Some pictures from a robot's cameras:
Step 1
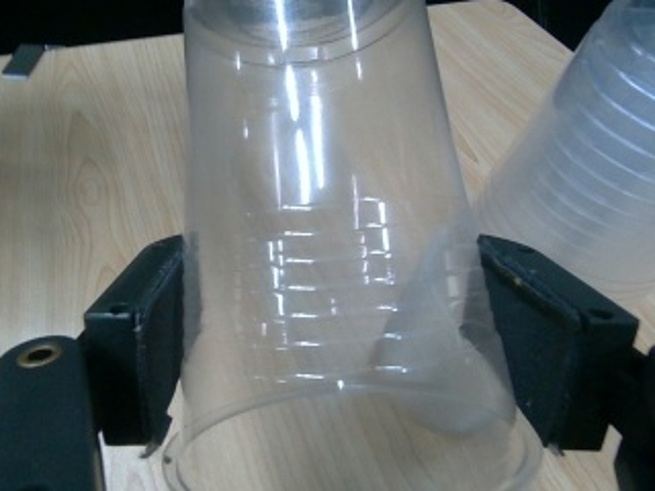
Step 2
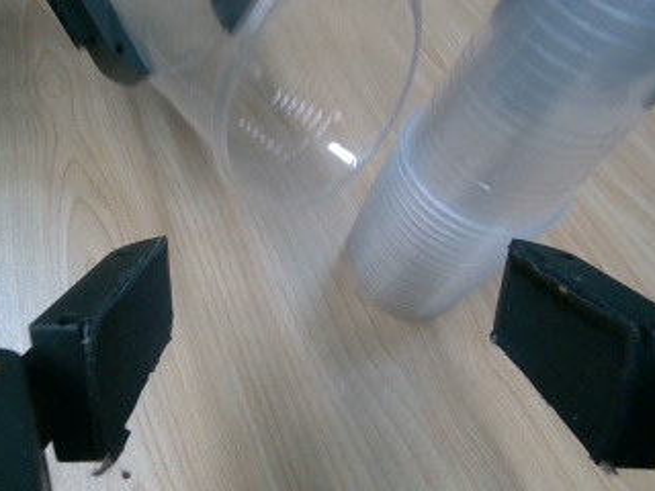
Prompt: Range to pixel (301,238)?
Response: 0.252 meters

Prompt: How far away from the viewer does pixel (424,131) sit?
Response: 0.168 meters

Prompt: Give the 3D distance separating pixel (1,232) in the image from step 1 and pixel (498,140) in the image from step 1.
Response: 0.368 meters

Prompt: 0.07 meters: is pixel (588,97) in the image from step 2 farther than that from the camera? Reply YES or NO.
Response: YES

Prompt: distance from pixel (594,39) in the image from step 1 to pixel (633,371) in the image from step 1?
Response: 0.083 meters

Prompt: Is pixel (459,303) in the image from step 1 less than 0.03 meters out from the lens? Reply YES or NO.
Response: NO

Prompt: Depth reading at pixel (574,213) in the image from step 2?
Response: 0.308 meters

